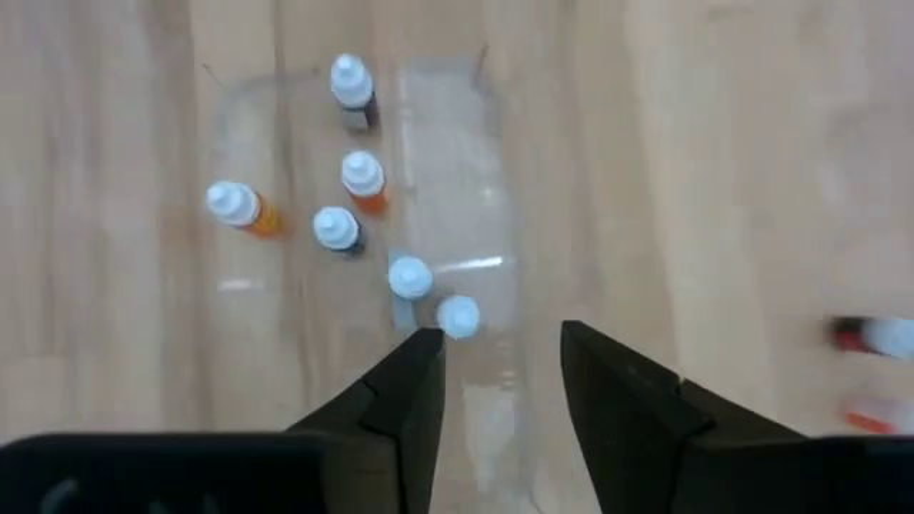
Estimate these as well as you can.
Would the small bottle @ (239,207) appear on the left or right if this photo were shown mirrored?
=> Right
Which direction in the camera image, right or left, would you advise sending the gripper so it ends up nearer the orange-banded bottle @ (360,169)?
=> Left
